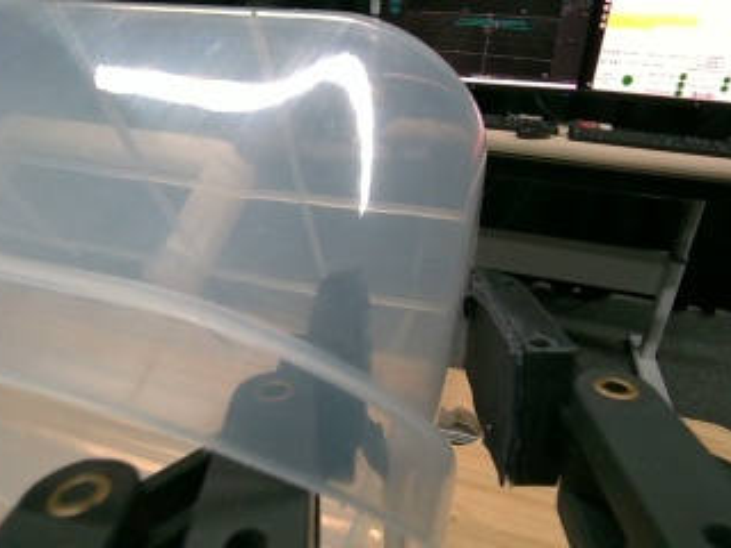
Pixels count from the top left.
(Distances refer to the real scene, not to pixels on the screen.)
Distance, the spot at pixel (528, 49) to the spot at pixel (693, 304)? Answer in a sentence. The segment joining the spot at pixel (528, 49) and the spot at pixel (693, 304) has a length of 4.1ft.
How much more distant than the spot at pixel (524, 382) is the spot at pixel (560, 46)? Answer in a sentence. The depth of the spot at pixel (560, 46) minus the depth of the spot at pixel (524, 382) comes out to 4.6ft.
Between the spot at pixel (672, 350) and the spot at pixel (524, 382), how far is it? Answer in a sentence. The Euclidean distance from the spot at pixel (524, 382) to the spot at pixel (672, 350) measures 6.6ft.
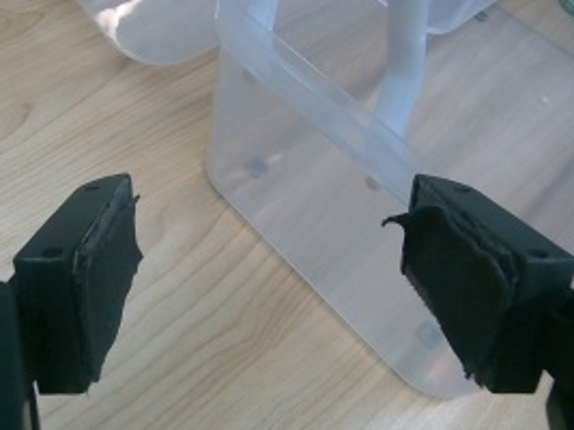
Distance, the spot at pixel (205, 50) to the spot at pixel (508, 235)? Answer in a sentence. The segment joining the spot at pixel (205, 50) and the spot at pixel (508, 235) has a length of 0.8ft.
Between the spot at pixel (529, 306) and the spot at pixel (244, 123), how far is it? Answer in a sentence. The Euclidean distance from the spot at pixel (244, 123) to the spot at pixel (529, 306) measures 0.5ft.
